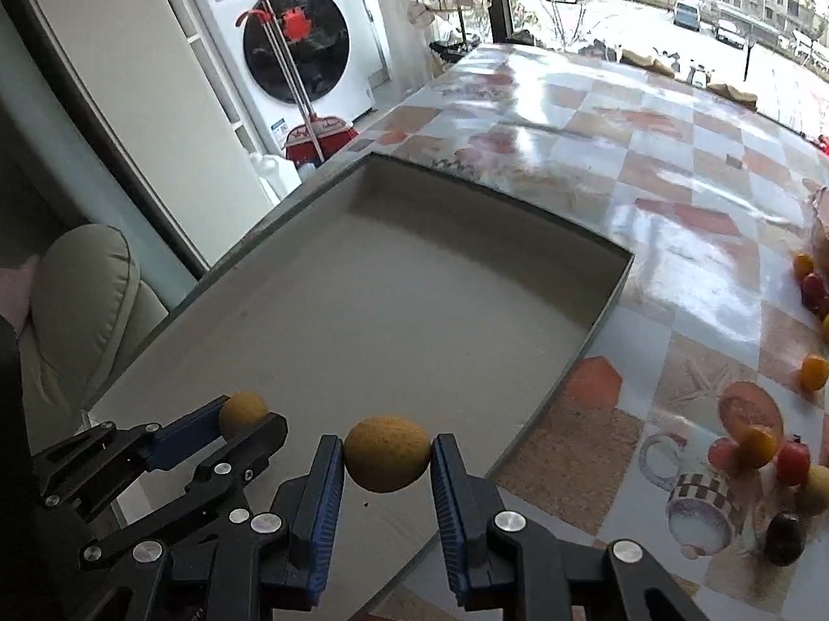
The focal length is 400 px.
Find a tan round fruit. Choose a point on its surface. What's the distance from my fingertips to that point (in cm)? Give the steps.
Where the fingertips would meet: pixel (387, 458), depth ≈ 12.9 cm
Tan round fruit: pixel (385, 450), depth ≈ 11.1 cm
Ahead = object depth − fingertip depth = 11.1 − 12.9 = -1.8 cm
Right of the fingertips ≈ -0.1 cm
Down from the fingertips ≈ -0.7 cm
Total distance = √(ahead² + right² + down²) = √((-1.8)² + (-0.1)² + (-0.7)²) = 1.9 cm
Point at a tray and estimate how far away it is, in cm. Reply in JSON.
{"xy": [407, 289], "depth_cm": 24.2}
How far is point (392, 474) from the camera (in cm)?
11.1
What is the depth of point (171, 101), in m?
0.657
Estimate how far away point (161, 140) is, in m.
0.694
